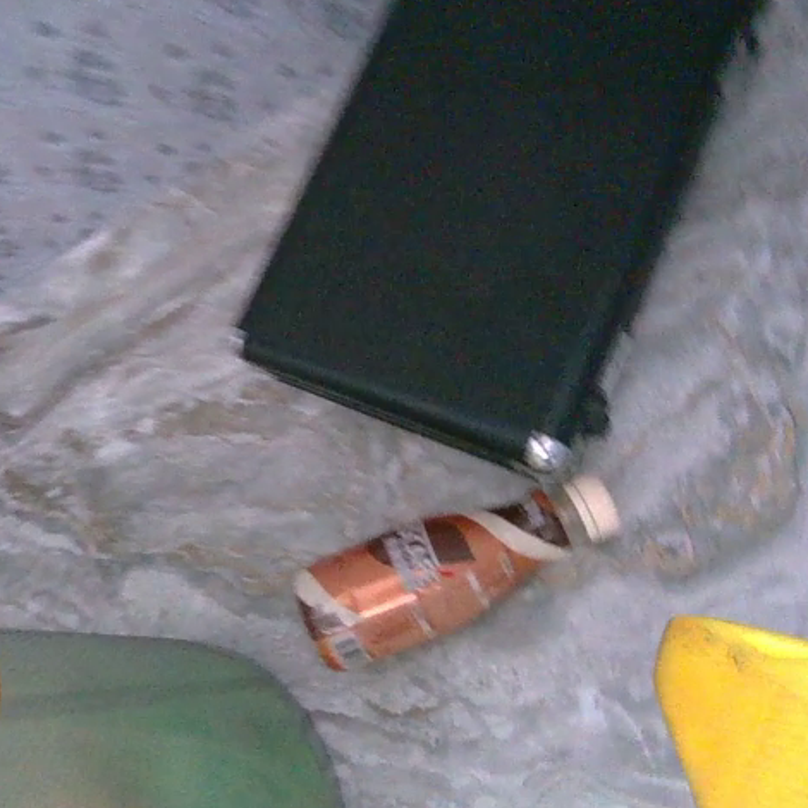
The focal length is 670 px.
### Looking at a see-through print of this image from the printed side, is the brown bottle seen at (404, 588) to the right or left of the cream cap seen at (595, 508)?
left

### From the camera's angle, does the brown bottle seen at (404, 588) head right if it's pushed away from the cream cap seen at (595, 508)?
no

